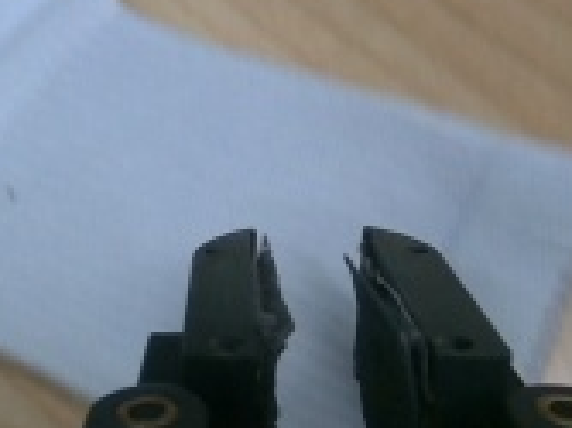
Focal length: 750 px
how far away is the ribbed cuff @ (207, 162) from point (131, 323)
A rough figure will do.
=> 0.03 meters
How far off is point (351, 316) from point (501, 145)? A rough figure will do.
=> 0.05 meters
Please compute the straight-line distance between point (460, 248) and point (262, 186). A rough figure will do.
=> 0.04 meters
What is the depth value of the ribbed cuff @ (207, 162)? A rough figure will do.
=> 0.14 meters
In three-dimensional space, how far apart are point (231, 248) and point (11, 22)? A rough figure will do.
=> 0.09 meters
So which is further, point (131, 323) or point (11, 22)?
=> Point (11, 22)
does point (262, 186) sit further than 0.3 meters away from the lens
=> No
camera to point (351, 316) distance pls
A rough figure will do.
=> 0.12 meters
